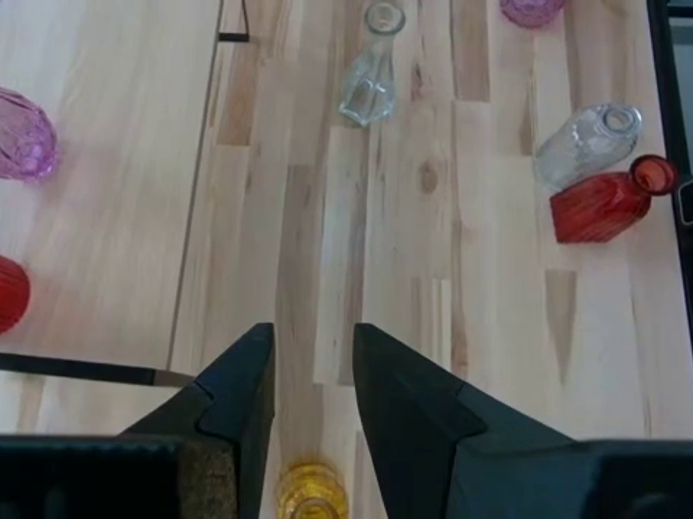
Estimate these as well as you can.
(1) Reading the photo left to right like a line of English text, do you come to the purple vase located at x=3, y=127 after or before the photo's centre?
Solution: before
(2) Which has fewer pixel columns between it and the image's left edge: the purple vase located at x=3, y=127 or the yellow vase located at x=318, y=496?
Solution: the purple vase
